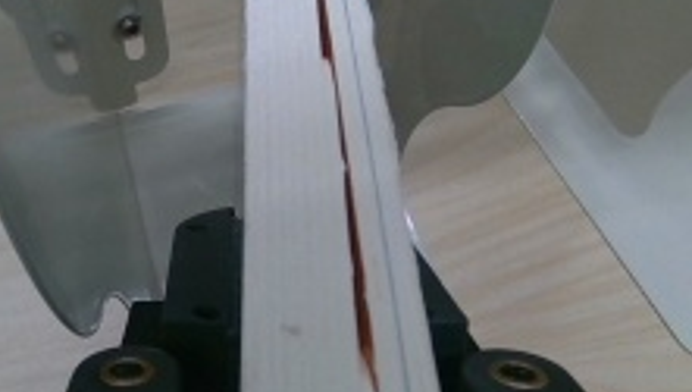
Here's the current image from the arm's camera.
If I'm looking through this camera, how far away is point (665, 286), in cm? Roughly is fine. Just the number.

23

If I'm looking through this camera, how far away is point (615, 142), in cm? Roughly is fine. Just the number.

26

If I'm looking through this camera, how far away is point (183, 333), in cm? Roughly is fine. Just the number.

8

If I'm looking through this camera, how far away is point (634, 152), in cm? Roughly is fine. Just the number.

25

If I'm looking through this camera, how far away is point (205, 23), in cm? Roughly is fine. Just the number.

27

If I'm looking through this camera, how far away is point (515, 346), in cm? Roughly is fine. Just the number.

21

